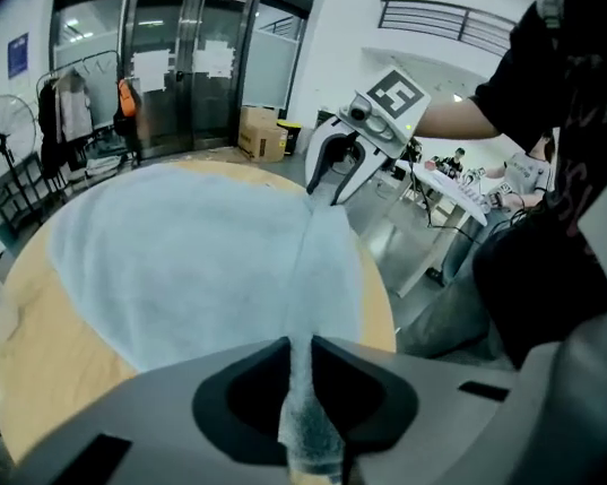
<question>What's the z-distance of the spot at (225, 161) from the camera?
Options: 2.12 m | 1.31 m | 0.81 m | 3.43 m</question>
<answer>2.12 m</answer>
<question>For this image, is the camera closer to the spot at (378, 233) or not, when compared with the spot at (375, 198)?
Options: No | Yes</question>
<answer>Yes</answer>
<question>How far back from the lens is the spot at (249, 98)?
Options: 2.28 m | 1.57 m</question>
<answer>2.28 m</answer>
